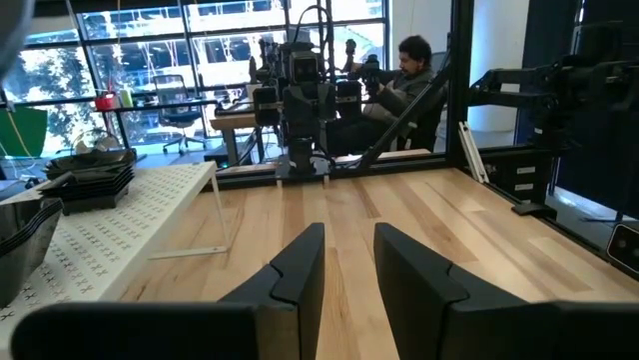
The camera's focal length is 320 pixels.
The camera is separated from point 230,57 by 411.7 cm.
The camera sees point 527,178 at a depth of 77.2 cm.
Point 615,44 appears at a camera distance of 60.1 cm.
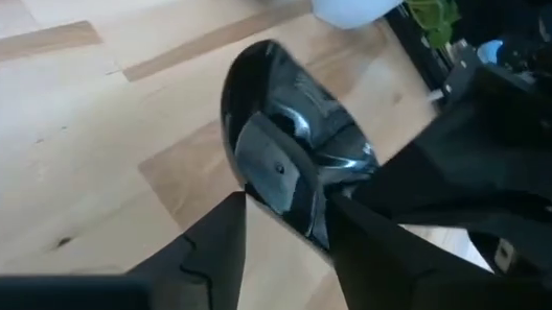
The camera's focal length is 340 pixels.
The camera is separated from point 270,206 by 12.1 cm.
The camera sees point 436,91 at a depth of 46.3 cm.
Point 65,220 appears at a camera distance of 15.3 cm.
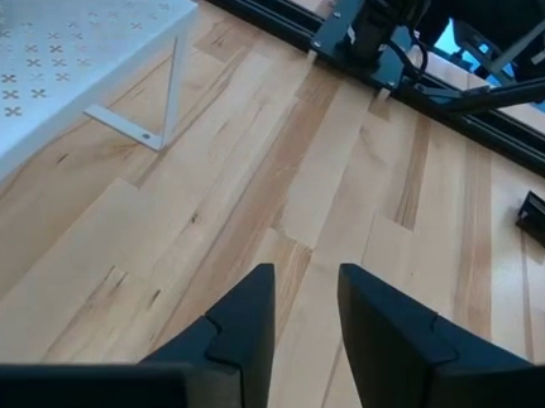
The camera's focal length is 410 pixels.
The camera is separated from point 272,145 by 42.3 cm.
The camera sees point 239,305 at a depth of 7.8 cm.
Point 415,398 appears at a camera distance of 6.3 cm.
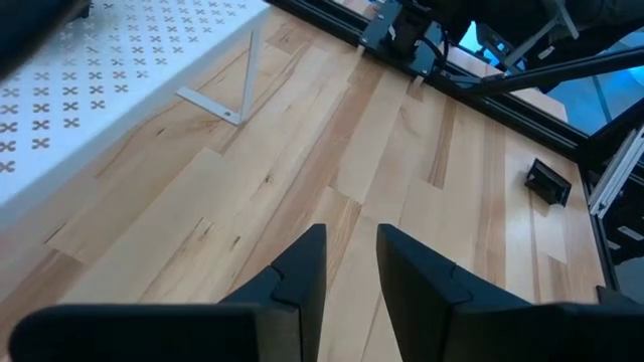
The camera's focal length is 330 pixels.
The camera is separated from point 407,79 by 53.1 cm.
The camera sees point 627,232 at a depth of 58.7 cm.
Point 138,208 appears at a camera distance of 27.7 cm.
